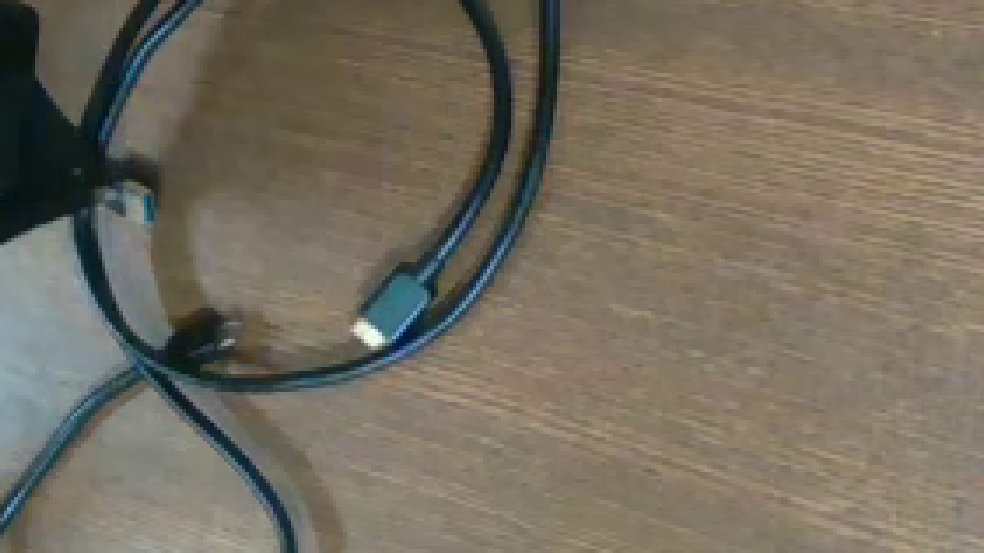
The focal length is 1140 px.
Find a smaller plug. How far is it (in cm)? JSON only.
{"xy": [393, 306], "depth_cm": 35.2}
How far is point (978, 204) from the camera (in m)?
0.303
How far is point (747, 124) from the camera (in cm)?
32.6
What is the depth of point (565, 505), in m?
0.334
